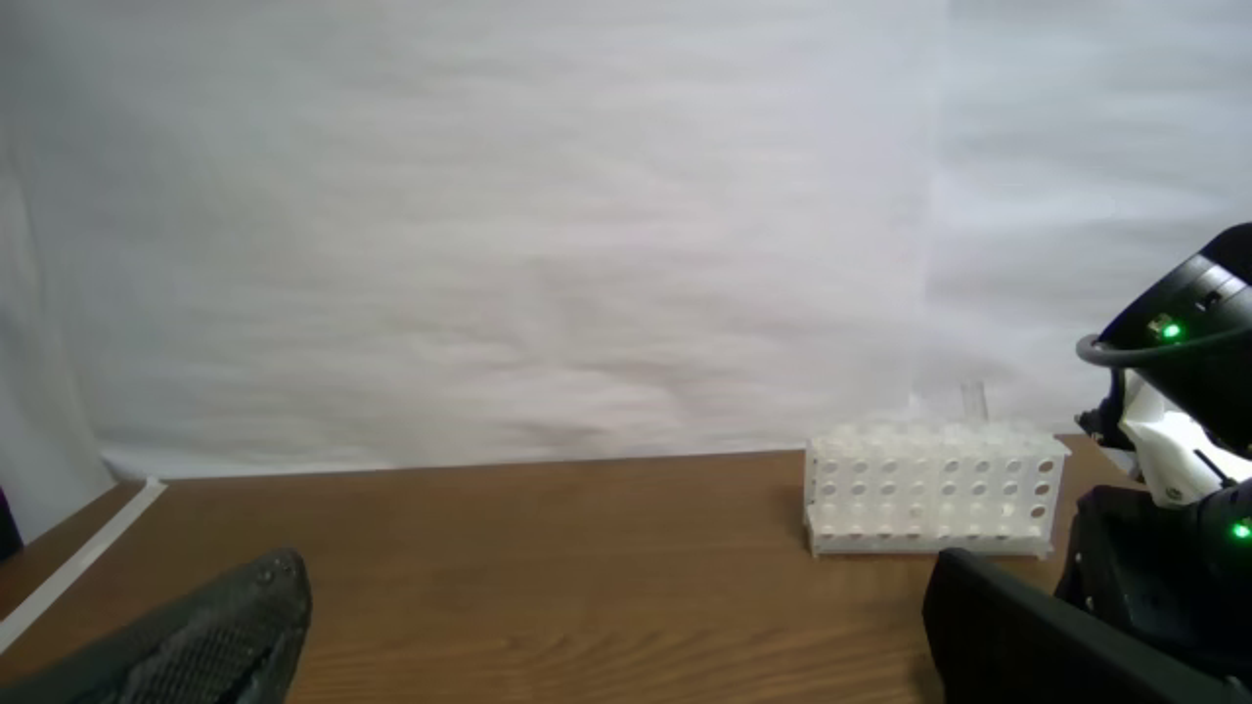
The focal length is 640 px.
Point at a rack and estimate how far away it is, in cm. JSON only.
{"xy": [936, 487], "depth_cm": 48.6}
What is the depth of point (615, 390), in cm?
67.2
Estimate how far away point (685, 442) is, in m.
0.688
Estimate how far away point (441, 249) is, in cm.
63.3
